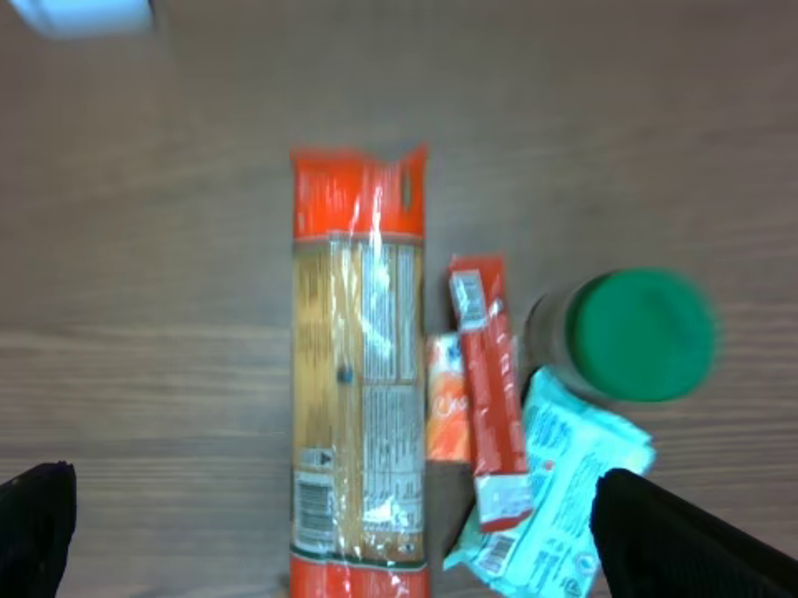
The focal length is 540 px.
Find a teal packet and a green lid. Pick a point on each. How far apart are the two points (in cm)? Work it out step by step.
Teal packet: pixel (536, 562), depth ≈ 30.8 cm
Green lid: pixel (639, 316), depth ≈ 25.9 cm
Difference across the image ≈ 14.7 cm
Depth difference = 30.8 − 25.9 = 4.9 cm
Distance = √(difference across the image² + depth difference²) = √(14.7² + 4.9²) = 15.5 cm
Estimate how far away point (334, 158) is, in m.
0.329
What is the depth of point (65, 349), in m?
0.353
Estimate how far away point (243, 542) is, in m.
0.337
